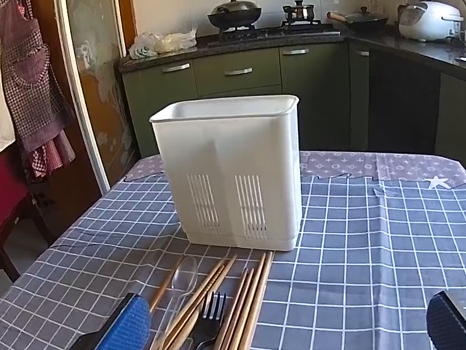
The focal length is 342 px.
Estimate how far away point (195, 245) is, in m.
0.398
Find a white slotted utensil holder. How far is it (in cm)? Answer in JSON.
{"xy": [232, 171], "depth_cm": 32.8}
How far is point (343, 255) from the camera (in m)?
0.363
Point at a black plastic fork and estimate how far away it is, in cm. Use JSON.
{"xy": [206, 330], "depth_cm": 28.8}
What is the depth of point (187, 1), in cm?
192.6
